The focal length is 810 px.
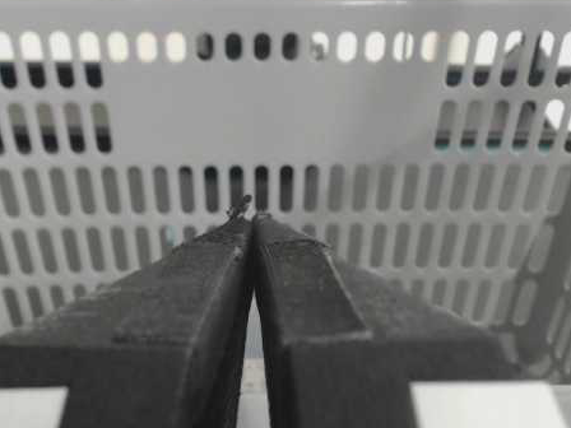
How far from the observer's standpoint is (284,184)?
528 mm

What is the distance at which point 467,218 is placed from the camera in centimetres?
53.6

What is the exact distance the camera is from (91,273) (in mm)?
545

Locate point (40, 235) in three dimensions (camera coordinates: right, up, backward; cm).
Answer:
(-16.5, -1.4, -54.3)

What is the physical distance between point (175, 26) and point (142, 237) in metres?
0.16

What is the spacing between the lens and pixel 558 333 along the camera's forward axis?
1.798 feet

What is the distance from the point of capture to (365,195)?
532 millimetres

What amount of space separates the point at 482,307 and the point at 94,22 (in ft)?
1.09

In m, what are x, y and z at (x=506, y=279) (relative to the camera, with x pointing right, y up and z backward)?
(0.151, -0.045, -0.557)

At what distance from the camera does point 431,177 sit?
533 millimetres

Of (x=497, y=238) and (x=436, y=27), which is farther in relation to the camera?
(x=497, y=238)

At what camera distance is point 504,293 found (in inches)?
22.34

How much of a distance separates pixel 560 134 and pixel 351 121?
0.430ft

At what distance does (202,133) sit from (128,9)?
9.7 cm

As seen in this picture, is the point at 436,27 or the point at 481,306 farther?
the point at 481,306

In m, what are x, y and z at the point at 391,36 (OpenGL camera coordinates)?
(0.059, 0.099, -0.453)

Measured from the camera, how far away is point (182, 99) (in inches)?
19.20

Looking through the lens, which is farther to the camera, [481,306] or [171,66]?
[481,306]

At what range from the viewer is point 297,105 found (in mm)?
490

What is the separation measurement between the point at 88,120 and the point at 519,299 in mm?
313

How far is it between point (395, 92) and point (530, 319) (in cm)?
20.1
